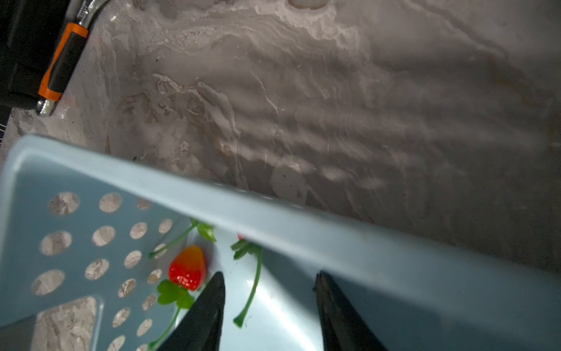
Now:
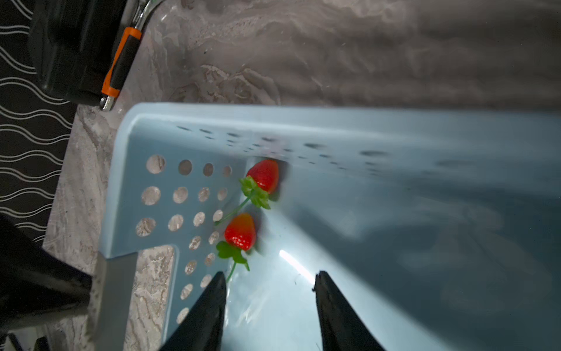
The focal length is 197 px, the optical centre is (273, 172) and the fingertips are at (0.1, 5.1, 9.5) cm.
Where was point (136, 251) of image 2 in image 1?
[32, 315]
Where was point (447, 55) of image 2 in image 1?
[397, 88]
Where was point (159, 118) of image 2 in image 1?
[52, 159]
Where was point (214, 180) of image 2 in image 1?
[154, 211]
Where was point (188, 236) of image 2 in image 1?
[117, 282]
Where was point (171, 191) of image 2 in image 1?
[89, 233]
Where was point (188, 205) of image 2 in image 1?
[115, 246]
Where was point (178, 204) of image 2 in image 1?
[100, 247]
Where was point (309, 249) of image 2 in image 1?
[263, 285]
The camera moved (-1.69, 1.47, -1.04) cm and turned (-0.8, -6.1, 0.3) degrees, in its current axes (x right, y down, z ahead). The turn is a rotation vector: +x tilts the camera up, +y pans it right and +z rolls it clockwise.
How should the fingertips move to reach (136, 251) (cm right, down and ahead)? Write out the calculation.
In image 1: (32, 315)
Lens distortion: small
Without the rotation = (32, 315) rotated by (0.8, 6.1, -0.3) degrees = (81, 297)
Shift in x = 81 − 136 = -55 px
Pixels from centre = 81 − 273 = -192 px
Depth = (focal length × move right − pixels from centre × move ahead) / shift = (197 × (-1.69) − (-192) × (-1.04)) / (-55) = (-332.93 − 199.68) / (-55) = -532.61 / (-55) = 9.7 cm
Right of the camera ≈ -6.8 cm
Down from the camera ≈ 3.6 cm
Offset = (right, down, depth) − fingertips = (-6.8, 3.6, 9.7) − (0.1, 5.1, 9.5) = (-6.9, -1.5, 0.2) cm
Would closing now pinch that exact spot? no
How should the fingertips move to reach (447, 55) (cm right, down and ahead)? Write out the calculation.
In image 1: (397, 88)
Lens distortion: small, but non-square pixels can throw off triangulation
Depth ≈ 9.7 cm
Right of the camera ≈ 8.6 cm
Down from the camera ≈ -5.4 cm
Offset = (right, down, depth) − fingertips = (8.6, -5.4, 9.7) − (0.1, 5.1, 9.5) = (8.5, -10.5, 0.2) cm
Would closing now pinch that exact spot? no
